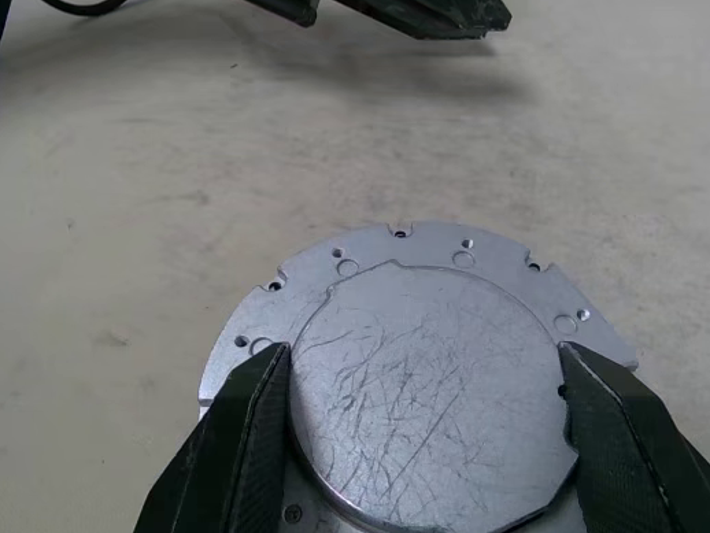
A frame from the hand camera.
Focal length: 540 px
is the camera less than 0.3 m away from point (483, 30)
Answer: yes
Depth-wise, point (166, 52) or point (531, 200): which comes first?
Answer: point (531, 200)
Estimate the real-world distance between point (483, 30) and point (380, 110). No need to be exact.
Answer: approx. 0.05 m
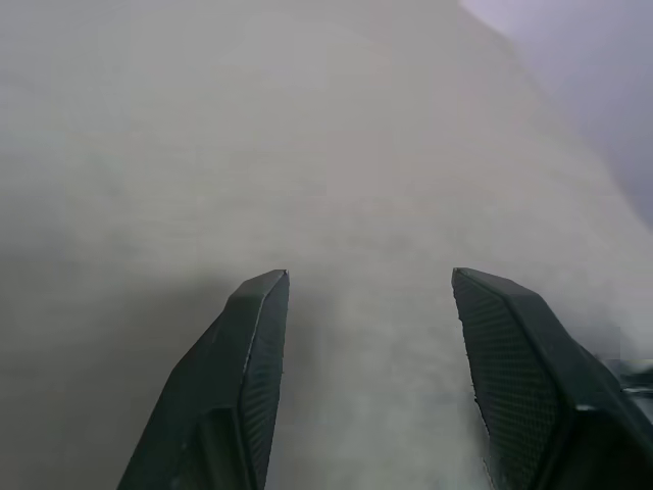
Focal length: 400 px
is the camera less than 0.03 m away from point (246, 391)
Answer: no
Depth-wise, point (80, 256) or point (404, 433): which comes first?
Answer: point (80, 256)
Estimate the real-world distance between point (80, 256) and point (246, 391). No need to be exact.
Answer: approx. 0.07 m
